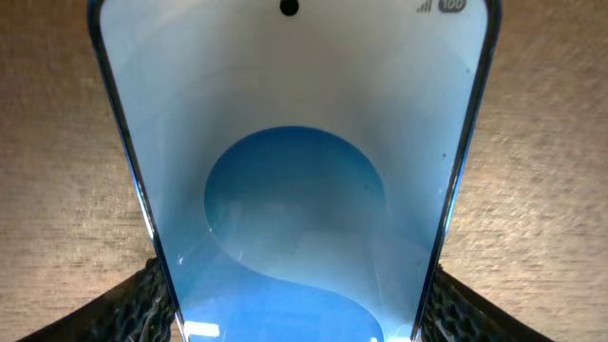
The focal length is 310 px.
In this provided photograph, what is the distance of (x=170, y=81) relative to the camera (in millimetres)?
61

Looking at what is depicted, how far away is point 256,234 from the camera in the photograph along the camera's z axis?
0.254 feet

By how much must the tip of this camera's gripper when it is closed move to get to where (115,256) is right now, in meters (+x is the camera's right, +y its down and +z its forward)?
(-0.058, -0.007, 0.001)

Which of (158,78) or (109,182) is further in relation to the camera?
(109,182)

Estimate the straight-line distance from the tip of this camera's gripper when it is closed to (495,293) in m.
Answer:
0.07

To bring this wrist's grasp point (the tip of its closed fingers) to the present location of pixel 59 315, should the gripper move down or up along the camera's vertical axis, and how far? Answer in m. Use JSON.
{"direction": "down", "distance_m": 0.018}

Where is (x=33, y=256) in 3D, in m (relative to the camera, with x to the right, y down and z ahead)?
(-0.086, 0.027, 0.097)

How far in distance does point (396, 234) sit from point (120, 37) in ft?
0.24

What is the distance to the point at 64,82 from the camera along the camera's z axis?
7.1cm

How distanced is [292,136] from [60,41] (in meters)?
0.06

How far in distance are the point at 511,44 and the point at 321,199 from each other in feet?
0.18

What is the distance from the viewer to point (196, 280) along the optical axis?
0.08 meters

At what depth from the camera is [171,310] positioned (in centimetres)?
9.1

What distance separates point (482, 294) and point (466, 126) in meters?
0.07

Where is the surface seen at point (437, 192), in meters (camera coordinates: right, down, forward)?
(0.031, 0.005, 0.071)

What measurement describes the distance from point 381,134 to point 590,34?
0.163 ft

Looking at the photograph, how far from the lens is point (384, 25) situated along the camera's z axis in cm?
5.6

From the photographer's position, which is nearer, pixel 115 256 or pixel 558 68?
pixel 558 68

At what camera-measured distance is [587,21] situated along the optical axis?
0.210 feet

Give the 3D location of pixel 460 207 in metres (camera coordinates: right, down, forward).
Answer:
(0.043, 0.010, 0.086)

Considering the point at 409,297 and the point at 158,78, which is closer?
the point at 158,78

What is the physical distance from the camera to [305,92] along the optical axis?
6.1 centimetres

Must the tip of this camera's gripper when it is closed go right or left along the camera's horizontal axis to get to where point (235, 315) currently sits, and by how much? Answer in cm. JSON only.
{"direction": "left", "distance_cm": 1.9}

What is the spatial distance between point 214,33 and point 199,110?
1.5 cm

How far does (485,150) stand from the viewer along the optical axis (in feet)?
0.26
